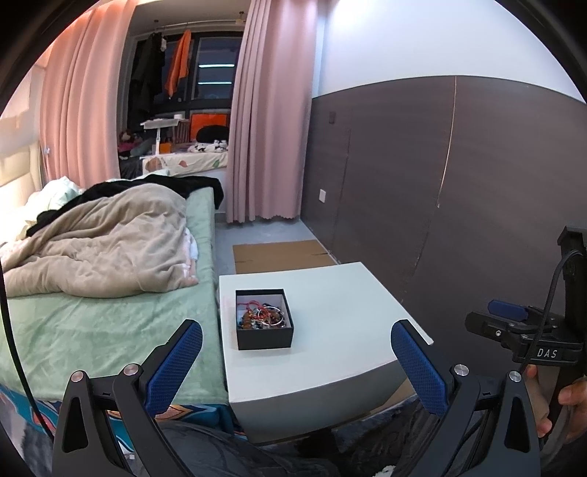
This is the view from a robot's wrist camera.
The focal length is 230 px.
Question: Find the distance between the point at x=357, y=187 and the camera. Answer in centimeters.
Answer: 127.0 cm

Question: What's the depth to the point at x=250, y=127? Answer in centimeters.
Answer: 156.1 cm

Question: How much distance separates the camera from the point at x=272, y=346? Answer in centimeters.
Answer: 40.7 cm

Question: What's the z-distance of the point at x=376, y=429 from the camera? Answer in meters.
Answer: 0.586 m

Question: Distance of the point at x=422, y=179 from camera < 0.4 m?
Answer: No

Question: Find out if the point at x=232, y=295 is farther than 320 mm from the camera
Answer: Yes

